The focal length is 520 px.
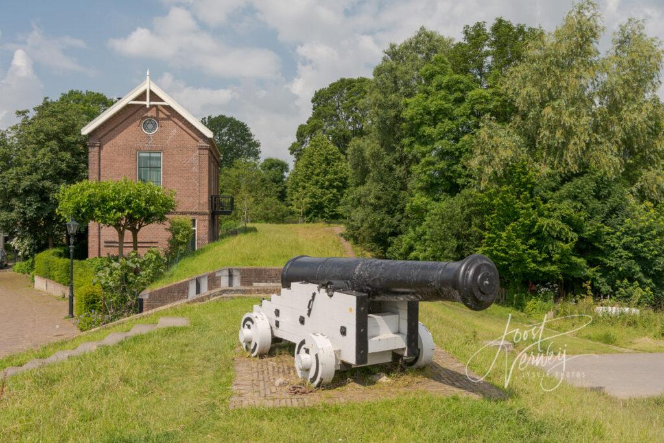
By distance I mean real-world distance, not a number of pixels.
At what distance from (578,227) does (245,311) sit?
13.4 meters

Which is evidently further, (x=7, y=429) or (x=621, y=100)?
(x=621, y=100)

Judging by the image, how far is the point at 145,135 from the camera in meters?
25.0

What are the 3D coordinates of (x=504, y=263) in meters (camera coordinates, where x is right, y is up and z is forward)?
(6.56, -1.62, 19.66)

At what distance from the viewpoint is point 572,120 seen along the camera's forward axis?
64.7ft

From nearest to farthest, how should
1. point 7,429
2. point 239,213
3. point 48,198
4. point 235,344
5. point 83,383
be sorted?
point 7,429 < point 83,383 < point 235,344 < point 48,198 < point 239,213

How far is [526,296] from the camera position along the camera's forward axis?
20.4m

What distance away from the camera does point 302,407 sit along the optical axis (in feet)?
19.8

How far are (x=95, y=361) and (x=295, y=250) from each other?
13.5 m

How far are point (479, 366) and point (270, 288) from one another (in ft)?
27.1

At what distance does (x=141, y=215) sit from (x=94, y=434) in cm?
1580

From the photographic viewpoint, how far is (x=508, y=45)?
26.0 m

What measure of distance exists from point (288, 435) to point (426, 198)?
2003 cm

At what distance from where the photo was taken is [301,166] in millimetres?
43219

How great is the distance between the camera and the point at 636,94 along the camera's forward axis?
20781 mm

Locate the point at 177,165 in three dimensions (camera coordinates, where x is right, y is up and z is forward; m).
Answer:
(-7.54, 2.73, 25.12)

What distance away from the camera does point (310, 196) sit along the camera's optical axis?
42.3 meters

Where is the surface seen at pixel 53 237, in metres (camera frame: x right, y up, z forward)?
(-16.88, -0.96, 31.25)

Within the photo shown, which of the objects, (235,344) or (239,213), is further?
(239,213)

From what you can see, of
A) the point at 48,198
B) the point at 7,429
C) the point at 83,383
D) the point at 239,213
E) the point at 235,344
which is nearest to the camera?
the point at 7,429

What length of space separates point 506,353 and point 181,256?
54.8 feet

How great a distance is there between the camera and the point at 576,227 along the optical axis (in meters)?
19.3

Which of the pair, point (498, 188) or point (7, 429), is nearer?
point (7, 429)
